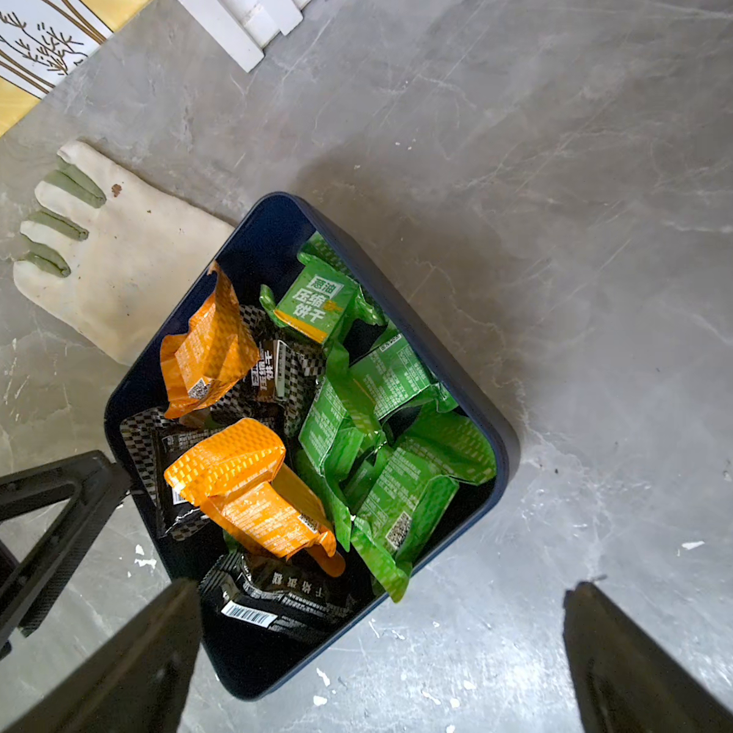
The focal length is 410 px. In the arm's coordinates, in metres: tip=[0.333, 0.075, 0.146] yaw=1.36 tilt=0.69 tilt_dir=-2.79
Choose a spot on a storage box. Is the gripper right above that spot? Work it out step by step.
Storage box: pixel (269, 222)
Going straight down, the gripper lands at: (456, 519)
Offset right in the image ≈ -0.107 m
Offset up in the image ≈ 0.142 m
Image right, in the arm's axes = (cos(yaw), sin(yaw)) = (cos(1.36), sin(1.36)) = (0.209, 0.978)
Image up, in the arm's axes = (-sin(yaw), cos(yaw)) = (-0.978, 0.209)
Move = offset right · image right + offset up · image up = -0.107 · (0.209, 0.978) + 0.142 · (-0.978, 0.209) = (-0.161, -0.075) m
New position = tip + move = (0.333, 0.075) + (-0.161, -0.075) = (0.172, 0.000) m
Length of the move = √((-0.161)² + (-0.075)²) = 0.178 m
Lined up (within 0.02 m)? 0.178 ≥ 0.02, so no
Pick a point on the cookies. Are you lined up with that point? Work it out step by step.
Cookies: pixel (245, 488)
Going straight down, the gripper lands at: (456, 519)
Offset right in the image ≈ -0.102 m
Offset up in the image ≈ 0.006 m
Image right, in the arm's axes = (cos(yaw), sin(yaw)) = (cos(1.36), sin(1.36)) = (0.209, 0.978)
Image up, in the arm's axes = (-sin(yaw), cos(yaw)) = (-0.978, 0.209)
Move = offset right · image right + offset up · image up = -0.102 · (0.209, 0.978) + 0.006 · (-0.978, 0.209) = (-0.027, -0.099) m
New position = tip + move = (0.333, 0.075) + (-0.027, -0.099) = (0.306, -0.024) m
Length of the move = √((-0.027)² + (-0.099)²) = 0.103 m
Lined up (within 0.02 m)? 0.103 ≥ 0.02, so no
